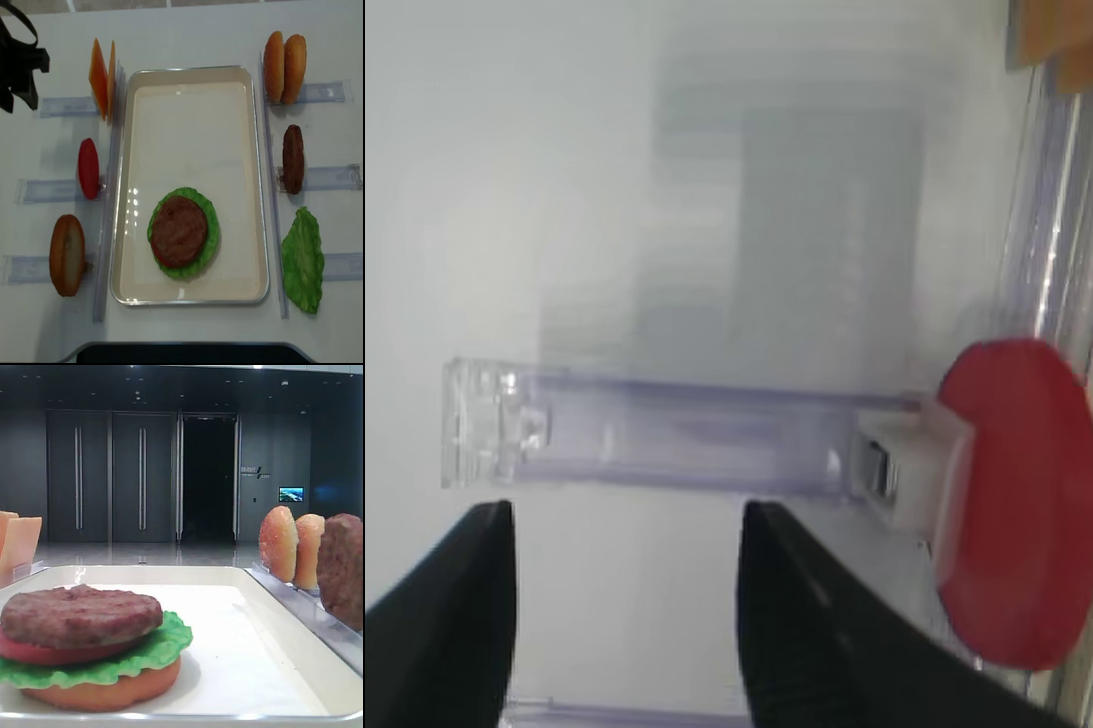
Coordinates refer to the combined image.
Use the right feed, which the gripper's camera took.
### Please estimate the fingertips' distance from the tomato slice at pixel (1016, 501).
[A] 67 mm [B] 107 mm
[B]

